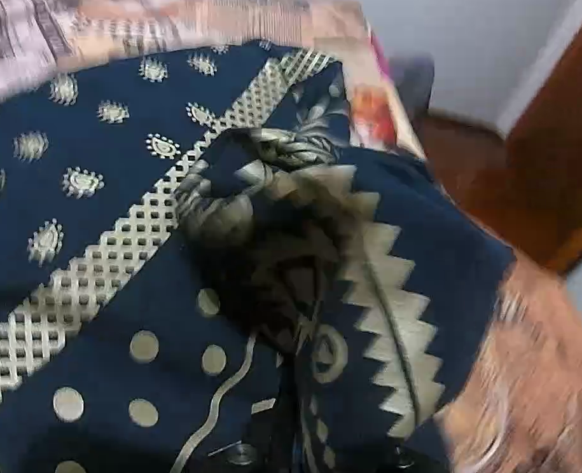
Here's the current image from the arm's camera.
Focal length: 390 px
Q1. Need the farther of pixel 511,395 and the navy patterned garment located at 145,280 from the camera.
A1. pixel 511,395

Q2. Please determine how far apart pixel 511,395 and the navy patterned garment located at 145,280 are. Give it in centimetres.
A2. 17.0 cm

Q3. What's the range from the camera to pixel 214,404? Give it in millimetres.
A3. 98 mm

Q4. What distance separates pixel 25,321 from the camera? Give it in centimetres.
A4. 8.5 cm

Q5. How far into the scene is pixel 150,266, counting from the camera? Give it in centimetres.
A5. 11.0 cm

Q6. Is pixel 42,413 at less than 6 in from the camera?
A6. yes

